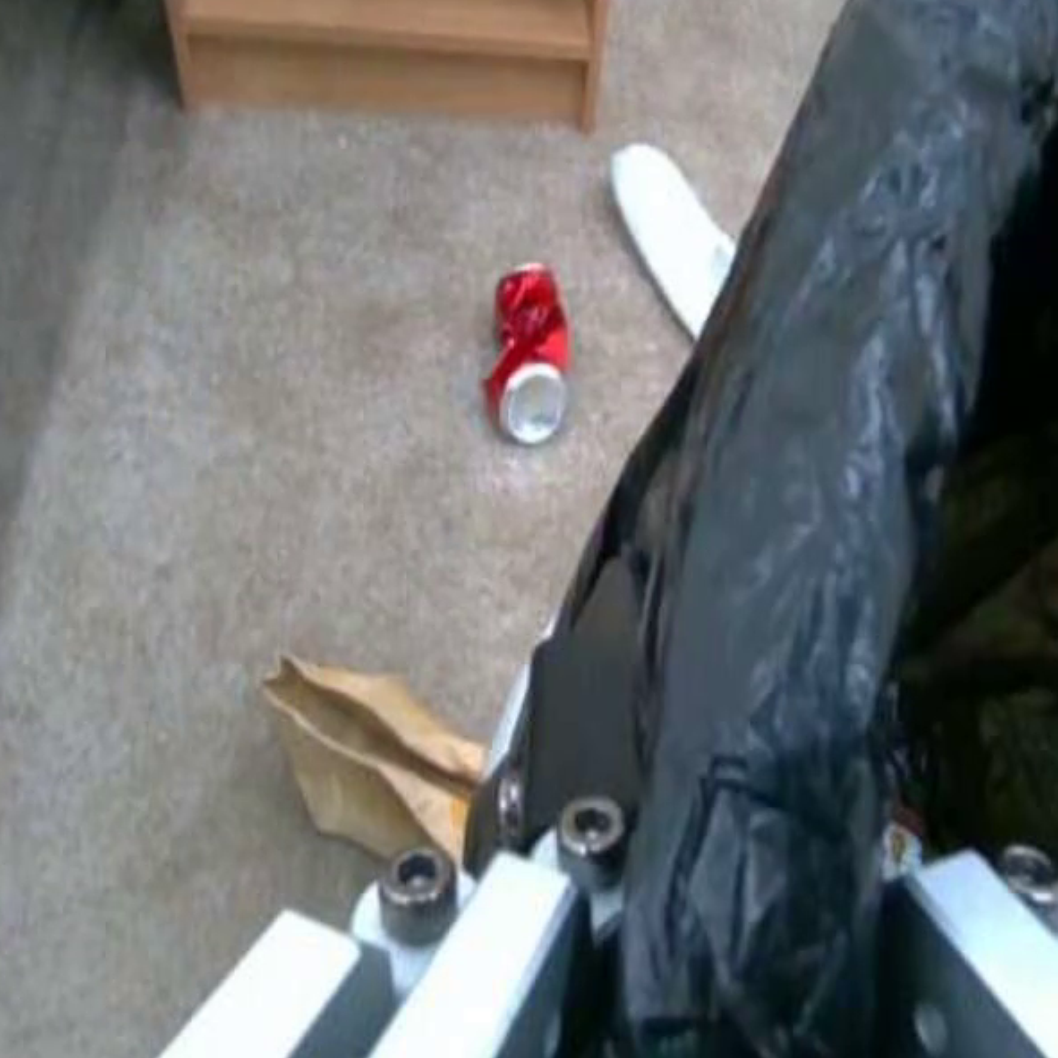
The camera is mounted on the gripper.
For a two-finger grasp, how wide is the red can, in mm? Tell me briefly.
Something like 57 millimetres.
